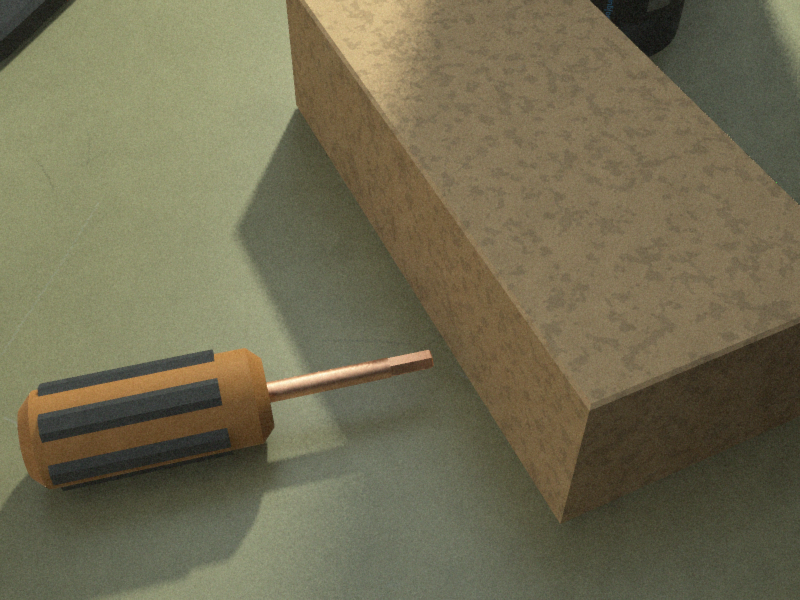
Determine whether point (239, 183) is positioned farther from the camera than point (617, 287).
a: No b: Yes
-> b
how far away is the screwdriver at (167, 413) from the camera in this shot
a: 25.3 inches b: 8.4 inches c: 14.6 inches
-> b
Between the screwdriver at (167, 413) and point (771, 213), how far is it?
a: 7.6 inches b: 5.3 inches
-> b
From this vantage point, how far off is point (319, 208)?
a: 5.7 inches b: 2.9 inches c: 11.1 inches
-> c
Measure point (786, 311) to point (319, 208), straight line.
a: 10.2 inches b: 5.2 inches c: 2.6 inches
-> b
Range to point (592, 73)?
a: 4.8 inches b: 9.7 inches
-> b
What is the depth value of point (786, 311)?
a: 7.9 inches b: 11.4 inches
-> a
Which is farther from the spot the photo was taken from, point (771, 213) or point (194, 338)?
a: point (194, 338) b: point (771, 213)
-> a
